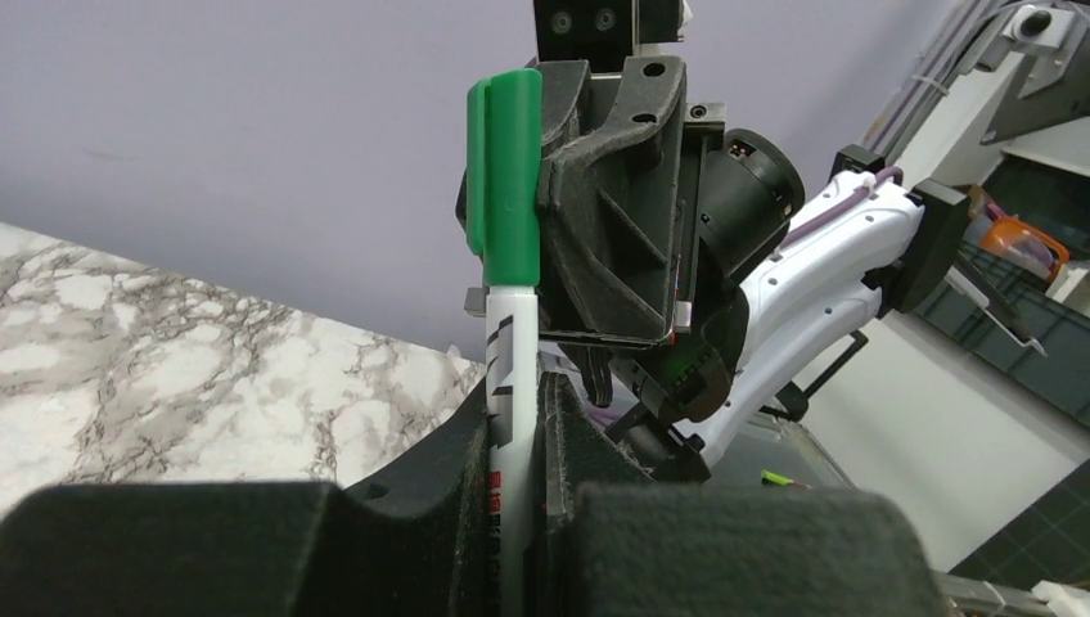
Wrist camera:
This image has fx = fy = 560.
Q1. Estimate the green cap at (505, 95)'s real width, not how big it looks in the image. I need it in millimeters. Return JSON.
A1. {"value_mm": 14}

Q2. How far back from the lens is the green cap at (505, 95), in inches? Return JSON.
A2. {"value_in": 4.2}

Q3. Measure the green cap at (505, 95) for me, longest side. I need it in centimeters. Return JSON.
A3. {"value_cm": 4.0}

